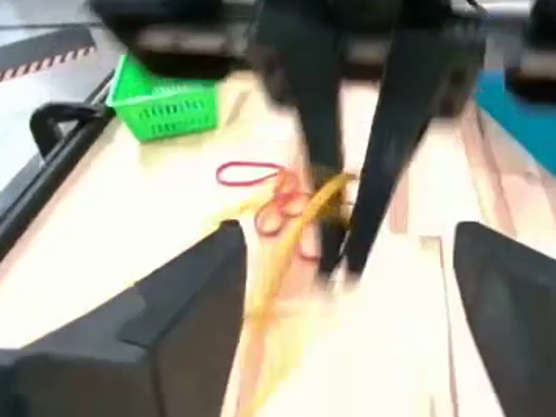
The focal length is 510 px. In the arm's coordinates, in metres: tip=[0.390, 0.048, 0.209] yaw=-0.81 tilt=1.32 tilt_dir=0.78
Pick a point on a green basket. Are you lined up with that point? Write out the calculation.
Green basket: pixel (165, 108)
Where the gripper would land if lowered straight down: below the picture
Error right in the picture ≈ -0.171 m
Error up in the picture ≈ 0.371 m
Picture right, in the arm's axes = (cos(yaw), sin(yaw)) = (cos(-0.81), sin(-0.81)) = (0.689, -0.724)
Picture up, in the arm's axes = (-sin(yaw), cos(yaw)) = (0.724, 0.689)
Move = error right * picture right + error up * picture up = -0.171 * (0.689, -0.724) + 0.371 * (0.724, 0.689) = (0.151, 0.379) m
Goal = tip + move = (0.390, 0.048) + (0.151, 0.379) = (0.541, 0.427) m
Distance to move = sqrt(0.151^2 + 0.379^2) = 0.408 m
Lined up (within 0.02 m)? 0.408 >= 0.02, so no
